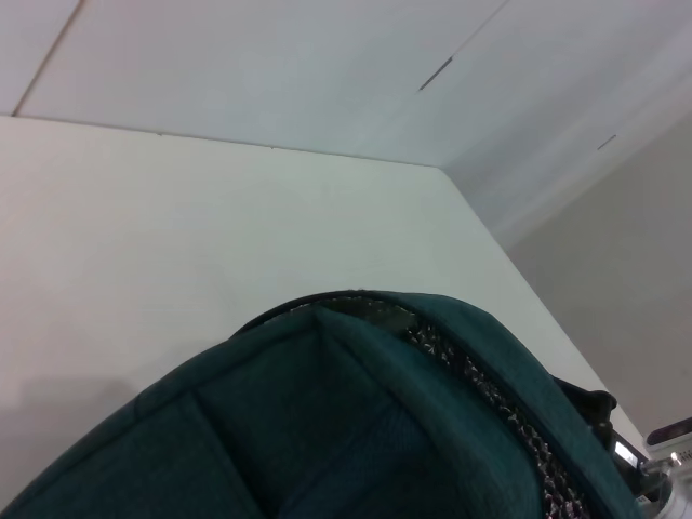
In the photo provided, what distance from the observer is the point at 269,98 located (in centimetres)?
53.4

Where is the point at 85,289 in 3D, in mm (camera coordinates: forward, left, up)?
(364, 139, -15)

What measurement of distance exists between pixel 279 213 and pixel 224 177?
0.182 ft

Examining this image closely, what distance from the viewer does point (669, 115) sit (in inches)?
54.01

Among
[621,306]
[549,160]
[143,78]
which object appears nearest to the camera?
[143,78]

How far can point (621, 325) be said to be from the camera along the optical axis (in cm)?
159.9

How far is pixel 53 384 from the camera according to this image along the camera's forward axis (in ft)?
1.04

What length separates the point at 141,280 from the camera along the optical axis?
0.40 metres

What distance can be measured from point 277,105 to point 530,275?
50.57 inches

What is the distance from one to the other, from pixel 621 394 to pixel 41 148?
5.048 feet

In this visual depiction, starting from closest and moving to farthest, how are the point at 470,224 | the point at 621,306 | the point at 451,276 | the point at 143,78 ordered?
the point at 143,78, the point at 451,276, the point at 470,224, the point at 621,306

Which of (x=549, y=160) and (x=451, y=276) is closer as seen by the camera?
(x=451, y=276)

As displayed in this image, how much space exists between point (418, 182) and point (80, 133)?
0.47m

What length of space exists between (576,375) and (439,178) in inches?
11.82

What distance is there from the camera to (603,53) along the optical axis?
846 mm

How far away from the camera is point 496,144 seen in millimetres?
941

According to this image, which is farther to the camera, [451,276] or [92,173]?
[451,276]

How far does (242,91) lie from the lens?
1.660ft

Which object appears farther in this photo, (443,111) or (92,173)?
(443,111)

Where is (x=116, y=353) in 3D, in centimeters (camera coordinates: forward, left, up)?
(35.2, 11.8, -4.8)

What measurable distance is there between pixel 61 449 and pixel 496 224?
3.968 feet

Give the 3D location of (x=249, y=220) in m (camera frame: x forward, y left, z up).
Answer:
(0.516, 0.070, 0.033)

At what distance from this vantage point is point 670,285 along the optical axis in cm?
153.7
